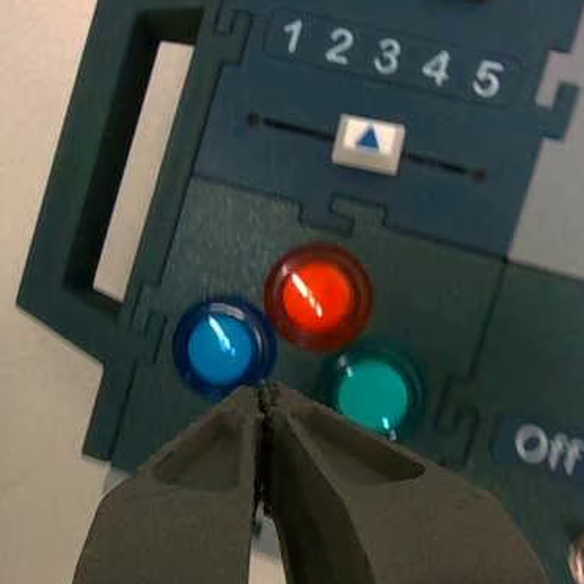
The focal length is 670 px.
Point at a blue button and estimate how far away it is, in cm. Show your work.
Position in the image: (222, 344)
Endpoints: (192, 330), (248, 367)
Span in pixels = √((248 - 192)² + (367 - 330)²) = 67 px
True span ≈ 2.1 cm
Depth = focal length × true span / span in pixels = 670 × 2.1 / 67 = 21.0 cm
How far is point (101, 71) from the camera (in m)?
0.221
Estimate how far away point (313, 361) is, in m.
0.208
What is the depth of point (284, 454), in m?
0.115
